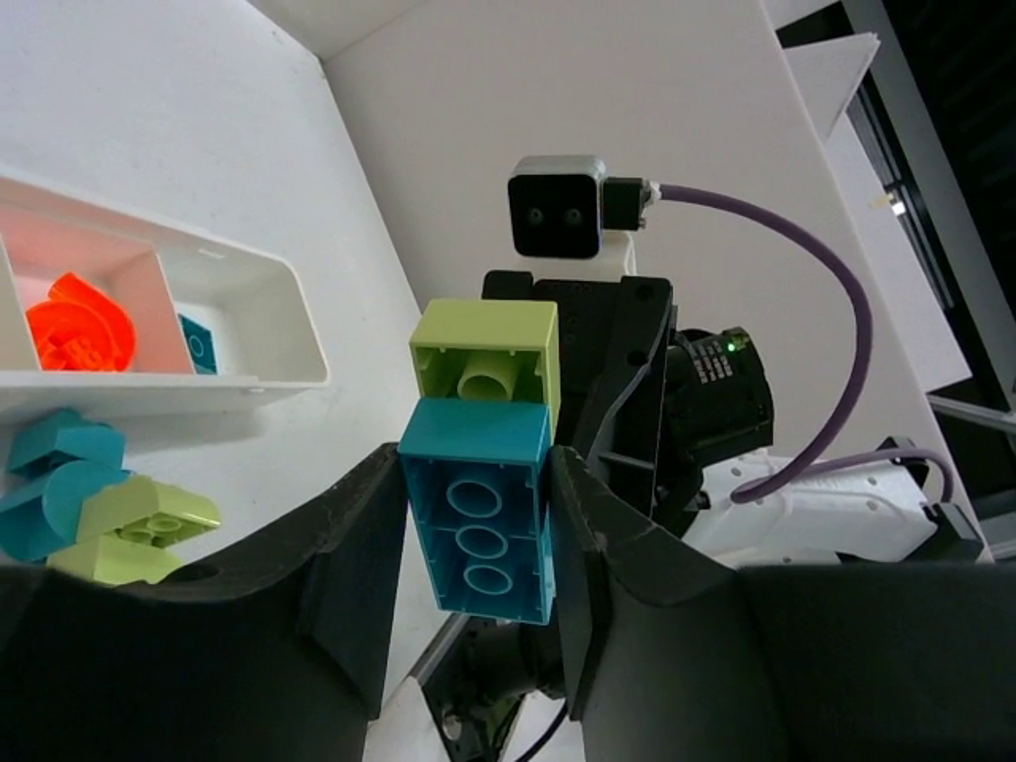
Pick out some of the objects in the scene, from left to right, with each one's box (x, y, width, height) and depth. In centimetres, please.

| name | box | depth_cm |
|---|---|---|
| white divided box | [0, 168, 329, 256] | 44.1 |
| orange plastic toy part | [27, 302, 89, 69] | 28.6 |
| orange plastic toy part | [49, 273, 88, 98] | 29.3 |

